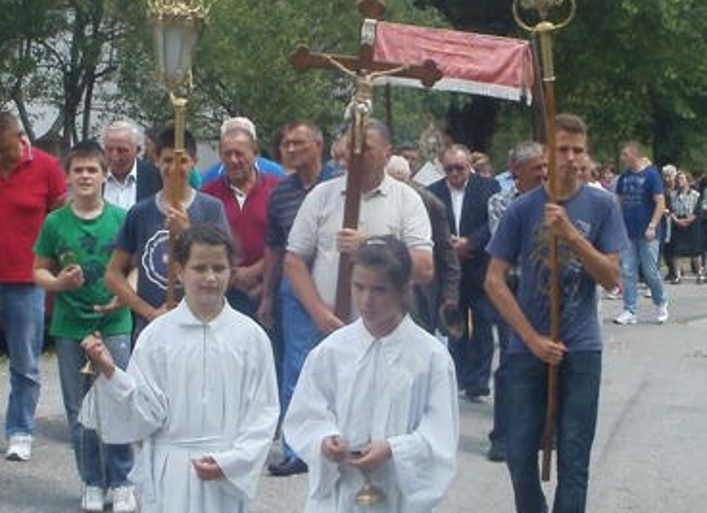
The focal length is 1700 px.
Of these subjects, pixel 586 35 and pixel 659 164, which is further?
pixel 659 164

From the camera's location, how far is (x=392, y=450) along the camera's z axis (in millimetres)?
5076

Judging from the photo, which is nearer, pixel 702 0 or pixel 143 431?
pixel 143 431

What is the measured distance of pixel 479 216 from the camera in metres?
12.0

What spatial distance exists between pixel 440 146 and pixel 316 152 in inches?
320

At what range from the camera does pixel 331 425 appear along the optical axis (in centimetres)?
517

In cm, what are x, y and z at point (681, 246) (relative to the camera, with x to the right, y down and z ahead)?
(522, -16, 2712)

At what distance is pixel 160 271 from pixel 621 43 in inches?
1054

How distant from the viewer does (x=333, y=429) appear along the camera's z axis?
5154mm

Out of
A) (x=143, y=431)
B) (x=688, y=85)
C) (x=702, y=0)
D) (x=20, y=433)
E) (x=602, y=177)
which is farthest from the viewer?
(x=688, y=85)

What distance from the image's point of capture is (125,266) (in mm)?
8081

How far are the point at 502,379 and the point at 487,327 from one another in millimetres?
4696

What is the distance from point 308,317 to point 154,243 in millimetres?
898

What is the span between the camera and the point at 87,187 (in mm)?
8418

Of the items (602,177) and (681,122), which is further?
(681,122)

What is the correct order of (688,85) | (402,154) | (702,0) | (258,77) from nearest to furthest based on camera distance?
(402,154) < (258,77) < (702,0) < (688,85)

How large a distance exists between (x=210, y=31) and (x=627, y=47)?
15.3m

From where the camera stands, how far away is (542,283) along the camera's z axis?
7.00 meters

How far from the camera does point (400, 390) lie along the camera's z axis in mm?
5181

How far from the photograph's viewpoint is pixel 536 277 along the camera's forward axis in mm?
7011

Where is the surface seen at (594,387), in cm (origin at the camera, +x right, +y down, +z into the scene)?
(98, 53, 693)

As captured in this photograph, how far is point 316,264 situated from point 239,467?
8.96ft

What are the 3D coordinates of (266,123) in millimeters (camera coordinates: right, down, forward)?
(-1092, -1656, 21133)
